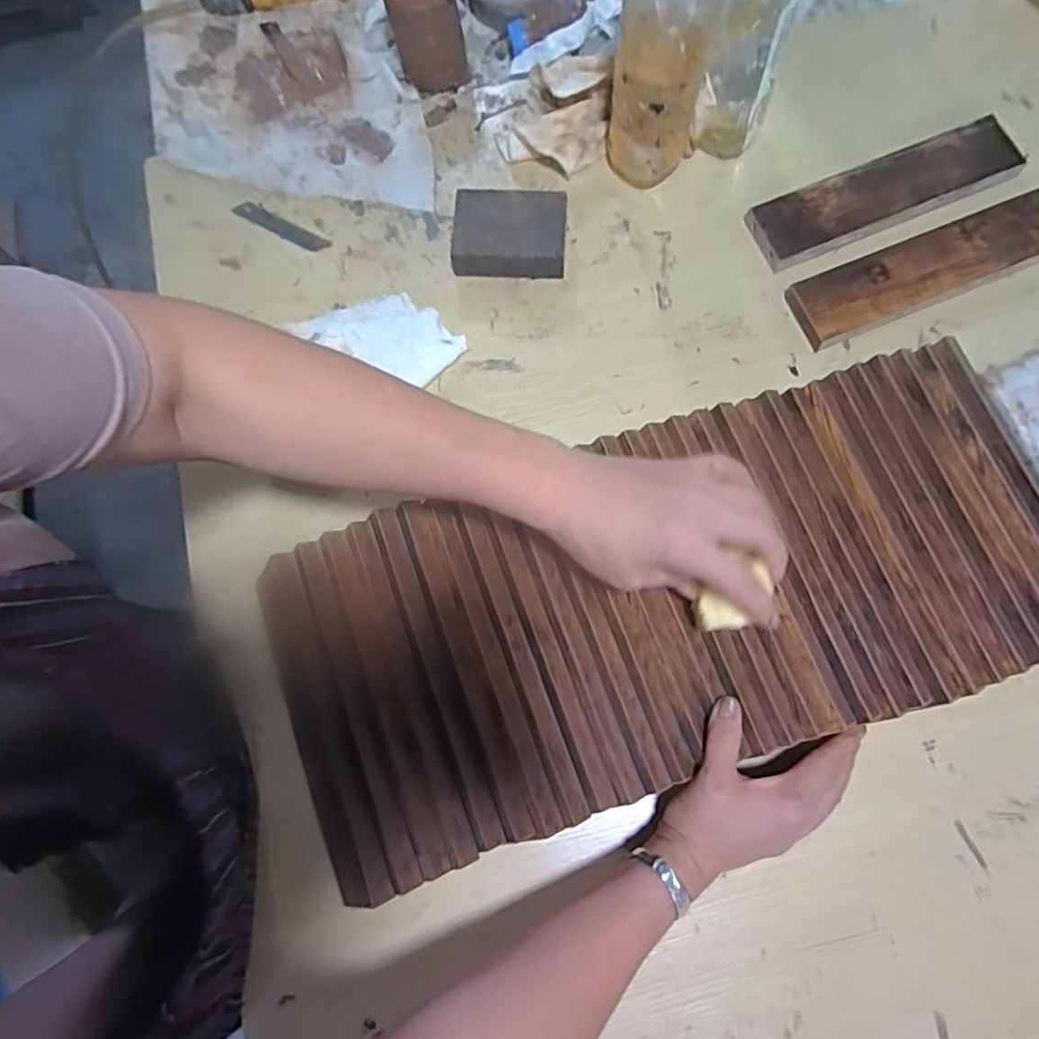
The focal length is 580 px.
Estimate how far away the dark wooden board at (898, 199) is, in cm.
52.8
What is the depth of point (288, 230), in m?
0.531
